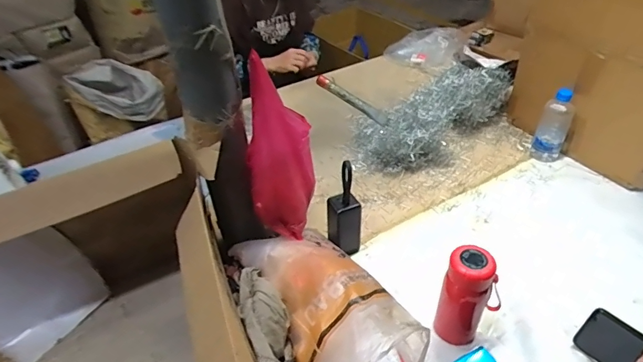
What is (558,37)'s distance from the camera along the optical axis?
0.97m

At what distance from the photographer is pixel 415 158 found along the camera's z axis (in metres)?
1.04

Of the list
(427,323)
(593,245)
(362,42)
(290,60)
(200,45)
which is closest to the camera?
(200,45)

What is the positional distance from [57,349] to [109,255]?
0.17 meters

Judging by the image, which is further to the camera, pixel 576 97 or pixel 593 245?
pixel 576 97

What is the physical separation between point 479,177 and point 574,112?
274 mm

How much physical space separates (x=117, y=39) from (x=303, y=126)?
1363mm

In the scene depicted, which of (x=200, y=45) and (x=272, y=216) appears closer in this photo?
(x=200, y=45)

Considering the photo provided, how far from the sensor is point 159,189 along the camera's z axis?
27.47 inches

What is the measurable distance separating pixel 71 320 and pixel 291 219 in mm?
442

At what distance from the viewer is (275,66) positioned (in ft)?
4.63

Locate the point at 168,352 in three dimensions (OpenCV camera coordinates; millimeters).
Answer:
(-253, 285, 699)

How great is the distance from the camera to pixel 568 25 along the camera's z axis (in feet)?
3.07

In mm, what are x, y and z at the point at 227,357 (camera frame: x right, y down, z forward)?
(-99, 184, 440)

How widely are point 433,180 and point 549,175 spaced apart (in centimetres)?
28.6

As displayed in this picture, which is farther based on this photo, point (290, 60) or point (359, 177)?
point (290, 60)

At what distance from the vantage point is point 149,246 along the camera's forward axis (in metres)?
0.79

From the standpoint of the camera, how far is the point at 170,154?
727 millimetres

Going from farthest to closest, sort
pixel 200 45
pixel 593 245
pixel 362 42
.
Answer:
pixel 362 42 > pixel 593 245 > pixel 200 45

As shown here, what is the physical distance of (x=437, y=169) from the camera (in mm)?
1057

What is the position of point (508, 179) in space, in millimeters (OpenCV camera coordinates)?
(458, -5, 1032)

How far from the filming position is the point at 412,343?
2.160 ft

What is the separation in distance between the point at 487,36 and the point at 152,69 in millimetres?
1361
